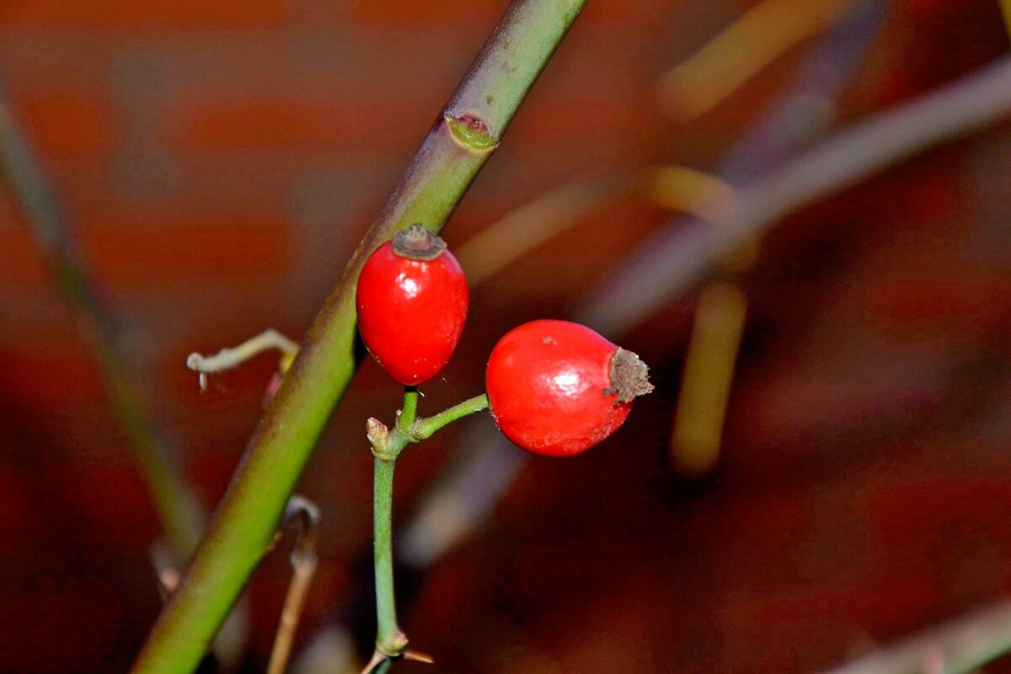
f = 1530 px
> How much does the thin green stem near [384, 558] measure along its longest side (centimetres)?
2.3 centimetres.
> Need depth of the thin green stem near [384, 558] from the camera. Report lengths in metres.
0.176 metres.
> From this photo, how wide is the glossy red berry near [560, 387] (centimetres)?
1.6 centimetres.
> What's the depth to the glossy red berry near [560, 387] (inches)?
6.9 inches.
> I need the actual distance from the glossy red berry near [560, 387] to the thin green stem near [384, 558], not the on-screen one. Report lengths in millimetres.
28 millimetres.
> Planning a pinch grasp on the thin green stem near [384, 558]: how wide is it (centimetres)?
0.2 centimetres.
